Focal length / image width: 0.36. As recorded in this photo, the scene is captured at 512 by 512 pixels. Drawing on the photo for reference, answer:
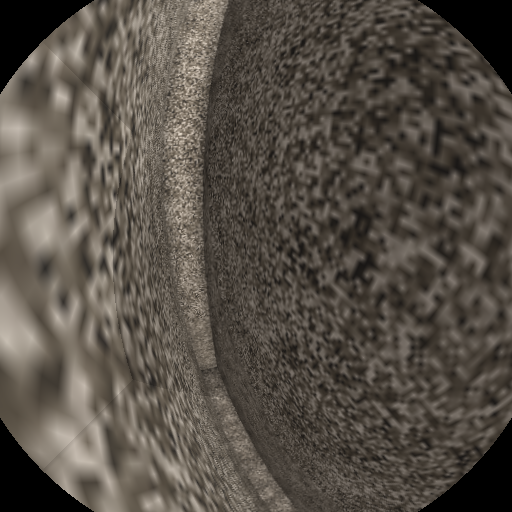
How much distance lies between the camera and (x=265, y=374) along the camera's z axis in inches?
10.47

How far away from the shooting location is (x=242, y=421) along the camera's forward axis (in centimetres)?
71.4

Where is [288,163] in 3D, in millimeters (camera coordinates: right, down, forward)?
(28, -80, 142)

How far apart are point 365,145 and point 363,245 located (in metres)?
0.06

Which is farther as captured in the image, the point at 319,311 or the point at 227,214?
the point at 227,214

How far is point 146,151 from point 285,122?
0.432ft

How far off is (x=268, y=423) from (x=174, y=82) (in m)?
0.91

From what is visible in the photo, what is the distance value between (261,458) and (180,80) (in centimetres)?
163.1

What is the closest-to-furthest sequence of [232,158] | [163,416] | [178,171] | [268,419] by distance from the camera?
1. [163,416]
2. [232,158]
3. [268,419]
4. [178,171]

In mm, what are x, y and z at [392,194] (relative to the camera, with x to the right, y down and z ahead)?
(68, -31, 70)

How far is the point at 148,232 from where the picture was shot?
0.477 ft

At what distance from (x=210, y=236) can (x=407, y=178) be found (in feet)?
1.53

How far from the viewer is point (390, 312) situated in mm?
79

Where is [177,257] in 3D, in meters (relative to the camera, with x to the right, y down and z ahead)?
(-0.270, 0.005, 0.590)

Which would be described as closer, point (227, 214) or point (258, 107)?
point (258, 107)

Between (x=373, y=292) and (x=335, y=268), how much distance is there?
0.107 ft

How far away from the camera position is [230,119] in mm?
244

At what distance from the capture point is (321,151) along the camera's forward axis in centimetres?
10.6

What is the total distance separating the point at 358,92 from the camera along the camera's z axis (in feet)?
0.21

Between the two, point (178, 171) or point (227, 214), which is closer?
point (227, 214)

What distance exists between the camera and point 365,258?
0.09 meters

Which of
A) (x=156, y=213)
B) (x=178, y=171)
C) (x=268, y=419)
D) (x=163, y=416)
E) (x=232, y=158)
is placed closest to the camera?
(x=163, y=416)

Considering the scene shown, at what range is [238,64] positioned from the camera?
18.3 cm
